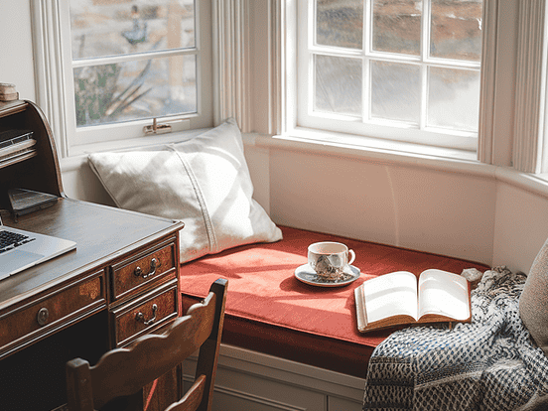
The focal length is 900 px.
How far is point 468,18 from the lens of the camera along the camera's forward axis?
10.1ft

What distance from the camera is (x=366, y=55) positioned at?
3.27 meters

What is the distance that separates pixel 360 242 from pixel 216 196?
1.87 feet

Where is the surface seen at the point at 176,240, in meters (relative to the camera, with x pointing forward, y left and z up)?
(2.54, 0.28, -0.10)

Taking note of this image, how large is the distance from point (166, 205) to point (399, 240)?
2.81 feet

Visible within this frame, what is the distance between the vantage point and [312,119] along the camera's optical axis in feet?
11.3

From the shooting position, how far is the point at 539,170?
2927mm

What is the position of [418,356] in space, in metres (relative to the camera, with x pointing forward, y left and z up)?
(2.42, -0.38, -0.40)

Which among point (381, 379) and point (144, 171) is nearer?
point (381, 379)

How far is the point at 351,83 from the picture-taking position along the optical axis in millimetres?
3353

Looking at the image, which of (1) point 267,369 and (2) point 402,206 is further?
(2) point 402,206

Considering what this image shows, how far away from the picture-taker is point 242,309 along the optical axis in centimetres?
277

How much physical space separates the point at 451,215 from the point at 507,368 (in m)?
0.88

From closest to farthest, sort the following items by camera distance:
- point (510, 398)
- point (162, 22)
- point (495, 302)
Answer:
1. point (510, 398)
2. point (495, 302)
3. point (162, 22)

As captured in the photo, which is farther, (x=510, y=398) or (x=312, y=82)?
(x=312, y=82)

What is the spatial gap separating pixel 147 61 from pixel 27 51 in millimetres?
507

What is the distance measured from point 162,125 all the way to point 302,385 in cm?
117

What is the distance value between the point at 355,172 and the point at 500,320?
887 mm

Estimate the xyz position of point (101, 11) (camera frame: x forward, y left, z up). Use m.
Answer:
(3.16, 0.61, 0.69)

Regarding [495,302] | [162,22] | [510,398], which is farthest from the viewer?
[162,22]

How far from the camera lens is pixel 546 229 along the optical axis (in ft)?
9.40

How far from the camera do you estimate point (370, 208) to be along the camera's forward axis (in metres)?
3.28

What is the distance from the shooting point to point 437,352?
7.89ft
